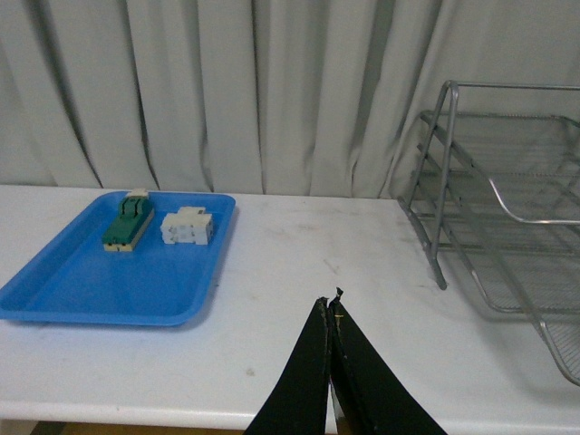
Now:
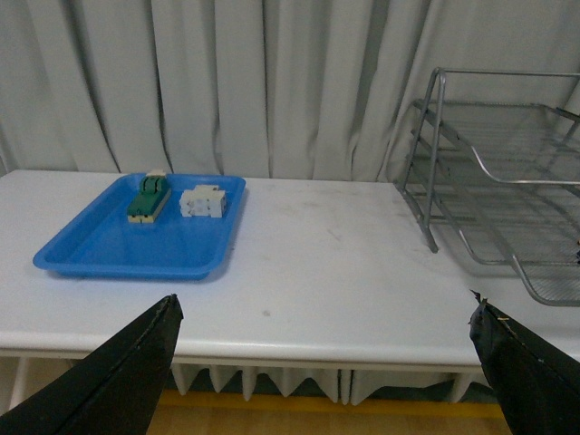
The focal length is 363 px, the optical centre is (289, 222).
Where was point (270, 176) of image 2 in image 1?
[263, 192]
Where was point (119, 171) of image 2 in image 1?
[100, 186]
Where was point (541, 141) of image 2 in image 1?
[563, 158]
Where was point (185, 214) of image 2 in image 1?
[167, 241]
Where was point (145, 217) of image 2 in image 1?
[123, 246]
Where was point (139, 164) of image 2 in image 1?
[121, 178]
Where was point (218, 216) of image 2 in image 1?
[204, 243]
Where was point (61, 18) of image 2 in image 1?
[24, 22]
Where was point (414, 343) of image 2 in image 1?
hidden
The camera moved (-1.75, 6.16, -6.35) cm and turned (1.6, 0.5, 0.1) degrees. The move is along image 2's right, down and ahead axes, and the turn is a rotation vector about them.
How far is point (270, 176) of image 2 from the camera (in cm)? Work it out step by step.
Same point in image 1: (263, 192)
Lens distortion: small
With the camera's turn undone = (263, 192) rotated by (-1.6, -0.5, -0.1) degrees = (260, 202)
Shift in y = 202 - 176 = 26 px
Pixels from centre = 202 - 222 = -20 px
Depth = (focal length * move down - pixels from centre * move ahead) / shift = (363 * 6.16 - (-20) * (-6.35)) / 26 = (2236.08 - 127) / 26 = 2109.08 / 26 = 81.1 cm
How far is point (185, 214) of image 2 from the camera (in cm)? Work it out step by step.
Same point in image 1: (167, 241)
Lens distortion: small
With the camera's turn undone = (167, 241) rotated by (-1.6, -0.5, -0.1) degrees = (163, 251)
Shift in y = 251 - 214 = 37 px
Pixels from centre = 251 - 222 = 29 px
Depth = (focal length * move down - pixels from centre * move ahead) / shift = (363 * 6.16 - 29 * (-6.35)) / 37 = (2236.08 - (-184.15)) / 37 = 2420.23 / 37 = 65.4 cm
